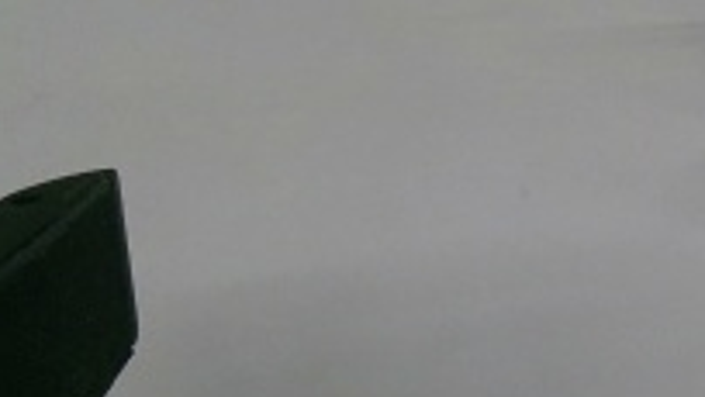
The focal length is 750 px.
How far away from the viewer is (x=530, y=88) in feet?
0.76

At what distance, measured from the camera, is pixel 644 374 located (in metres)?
0.17

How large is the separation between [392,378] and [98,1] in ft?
0.48

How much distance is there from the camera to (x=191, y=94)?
21.6 centimetres

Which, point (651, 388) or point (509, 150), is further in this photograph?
point (509, 150)

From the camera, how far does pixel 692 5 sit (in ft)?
0.89

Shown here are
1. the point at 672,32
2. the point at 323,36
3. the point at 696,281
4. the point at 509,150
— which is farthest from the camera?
the point at 672,32

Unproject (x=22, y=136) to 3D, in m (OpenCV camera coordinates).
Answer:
(-0.083, -0.016, 0.201)

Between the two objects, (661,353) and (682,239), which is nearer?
(661,353)

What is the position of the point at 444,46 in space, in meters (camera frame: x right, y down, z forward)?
(0.030, -0.049, 0.240)

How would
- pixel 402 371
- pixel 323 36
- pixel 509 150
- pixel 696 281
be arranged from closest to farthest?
pixel 402 371
pixel 696 281
pixel 509 150
pixel 323 36

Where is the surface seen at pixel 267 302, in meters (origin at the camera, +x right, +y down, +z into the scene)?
(-0.019, 0.024, 0.179)

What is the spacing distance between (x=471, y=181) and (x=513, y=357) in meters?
0.05

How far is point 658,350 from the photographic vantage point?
0.589 ft

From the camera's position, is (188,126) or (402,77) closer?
(188,126)

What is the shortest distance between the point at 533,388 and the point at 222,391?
70mm

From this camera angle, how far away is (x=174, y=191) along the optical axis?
0.20 m

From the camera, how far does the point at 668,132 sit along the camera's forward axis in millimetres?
228

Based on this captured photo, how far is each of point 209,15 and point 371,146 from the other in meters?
0.07

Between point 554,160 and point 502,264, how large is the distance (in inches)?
1.67

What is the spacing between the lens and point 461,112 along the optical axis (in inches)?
8.78

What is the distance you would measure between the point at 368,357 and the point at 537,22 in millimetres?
140

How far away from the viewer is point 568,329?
181mm
